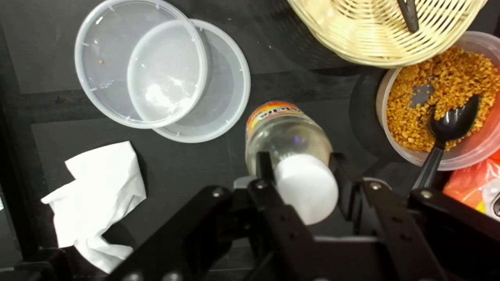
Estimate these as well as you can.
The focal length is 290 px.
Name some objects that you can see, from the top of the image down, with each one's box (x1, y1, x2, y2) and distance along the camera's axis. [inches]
- wicker basket: [288, 0, 488, 68], 9.5 in
- clear plastic lid: [75, 0, 207, 128], 10.8 in
- clear plastic lid: [154, 20, 251, 143], 11.1 in
- plastic container with crumbs: [376, 32, 500, 171], 10.1 in
- dark utensil: [412, 95, 479, 189], 10.2 in
- white crumpled napkin: [41, 141, 146, 273], 11.7 in
- orange plastic packet: [443, 150, 500, 221], 10.0 in

